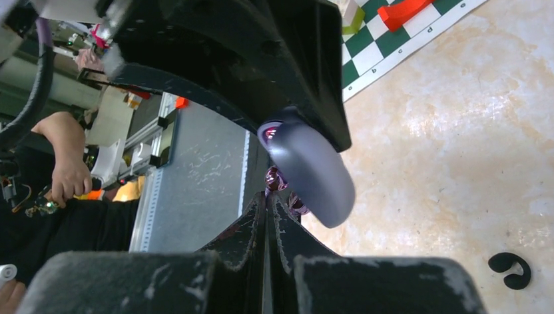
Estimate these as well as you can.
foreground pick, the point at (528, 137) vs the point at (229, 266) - The point at (229, 266).
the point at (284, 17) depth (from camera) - 0.138 m.
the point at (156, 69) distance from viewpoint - 0.128 m.
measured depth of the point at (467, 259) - 0.247 m.
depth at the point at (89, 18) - 0.121 m.
